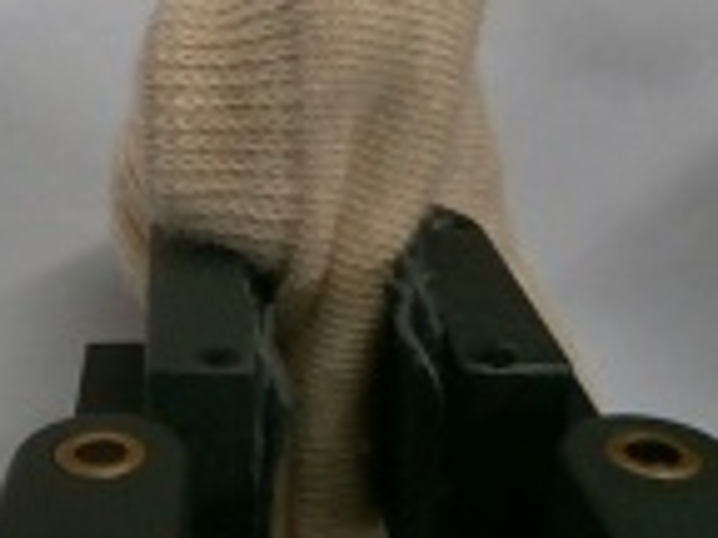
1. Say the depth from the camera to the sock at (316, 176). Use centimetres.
approximately 9.5cm
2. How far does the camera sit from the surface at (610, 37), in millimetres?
approximately 230mm
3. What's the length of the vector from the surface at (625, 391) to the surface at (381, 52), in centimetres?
approximately 10.4cm
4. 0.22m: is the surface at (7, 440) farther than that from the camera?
no
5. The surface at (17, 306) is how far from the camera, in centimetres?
approximately 13.0cm
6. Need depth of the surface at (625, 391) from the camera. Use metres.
approximately 0.182m
